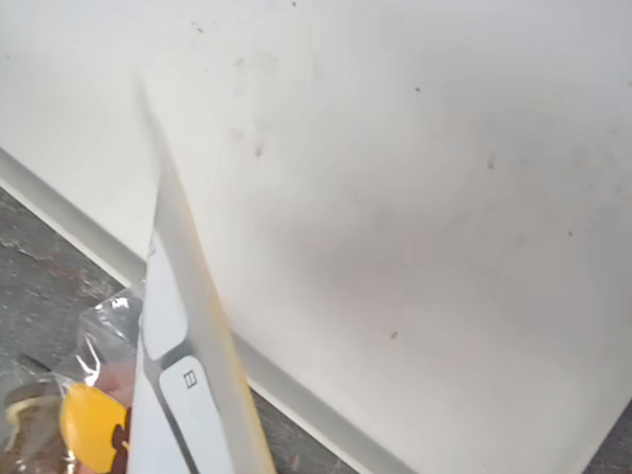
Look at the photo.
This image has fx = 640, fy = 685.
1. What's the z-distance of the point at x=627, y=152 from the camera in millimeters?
245 mm
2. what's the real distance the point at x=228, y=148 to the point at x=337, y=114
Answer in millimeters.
45 mm
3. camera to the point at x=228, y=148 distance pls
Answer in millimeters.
259 mm
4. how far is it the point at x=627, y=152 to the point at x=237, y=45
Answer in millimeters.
152 mm
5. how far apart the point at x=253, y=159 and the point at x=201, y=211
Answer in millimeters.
28 mm
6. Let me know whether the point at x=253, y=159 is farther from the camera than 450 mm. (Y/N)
N
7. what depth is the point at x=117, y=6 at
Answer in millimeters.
275 mm
